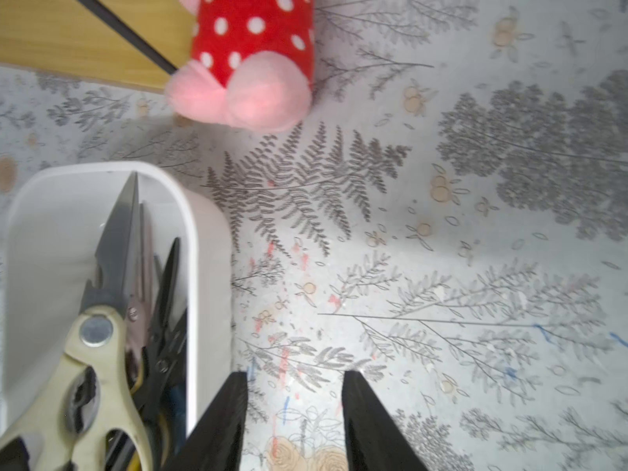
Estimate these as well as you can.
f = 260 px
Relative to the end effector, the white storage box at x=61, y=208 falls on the left.
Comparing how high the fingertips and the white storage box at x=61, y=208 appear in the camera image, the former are lower.
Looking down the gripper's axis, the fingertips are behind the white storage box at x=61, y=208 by 14 cm.
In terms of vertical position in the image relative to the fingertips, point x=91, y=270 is further up.
